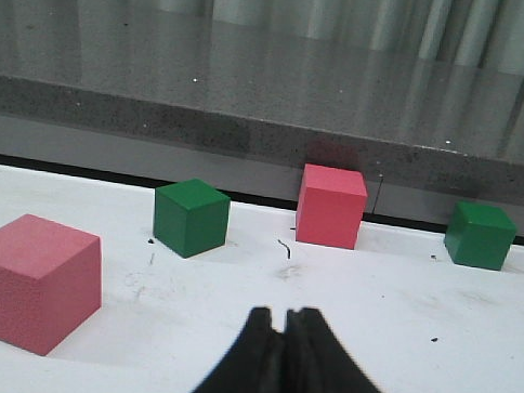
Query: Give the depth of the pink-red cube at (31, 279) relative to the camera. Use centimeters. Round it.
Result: 31 centimeters.
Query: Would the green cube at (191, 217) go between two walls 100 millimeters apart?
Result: Yes.
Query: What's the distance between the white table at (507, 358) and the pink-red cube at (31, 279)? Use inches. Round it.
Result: 13 inches.
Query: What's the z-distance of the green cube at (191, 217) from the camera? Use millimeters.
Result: 445 millimeters.
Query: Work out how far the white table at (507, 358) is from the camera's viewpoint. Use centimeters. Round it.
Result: 41 centimeters.
